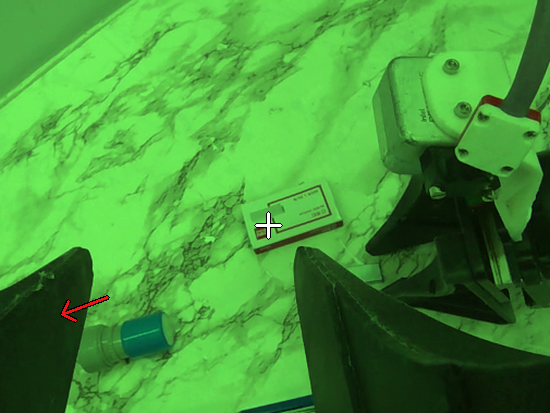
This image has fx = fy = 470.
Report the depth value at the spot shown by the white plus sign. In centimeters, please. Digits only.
36
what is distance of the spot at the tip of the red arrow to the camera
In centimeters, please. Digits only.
11
